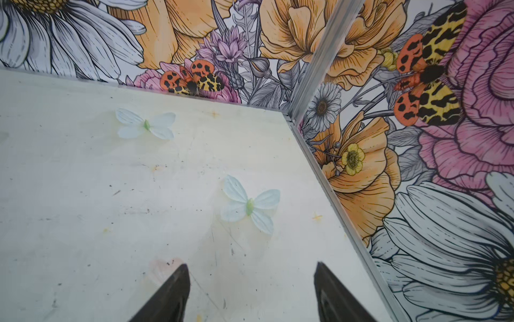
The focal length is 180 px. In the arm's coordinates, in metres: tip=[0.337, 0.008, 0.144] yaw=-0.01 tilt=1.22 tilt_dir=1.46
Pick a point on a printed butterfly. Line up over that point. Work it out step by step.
Printed butterfly: at (250, 206)
Where the gripper would land: (214, 312)
Offset right in the image ≈ 0.042 m
Offset up in the image ≈ 0.131 m
Image right, in the arm's axes = (cos(yaw), sin(yaw)) = (cos(-0.01), sin(-0.01)) = (1.000, -0.010)
Image up, in the arm's axes = (-sin(yaw), cos(yaw)) = (0.010, 1.000)
Move = offset right × image right + offset up × image up = 0.042 × (1.000, -0.010) + 0.131 × (0.010, 1.000) = (0.043, 0.131) m
New position = tip + move = (0.337, 0.008) + (0.043, 0.131) = (0.380, 0.139) m
Length of the move = √(0.043² + 0.131²) = 0.138 m
Already lined up (within 0.02 m)? 0.138 ≥ 0.02, so no
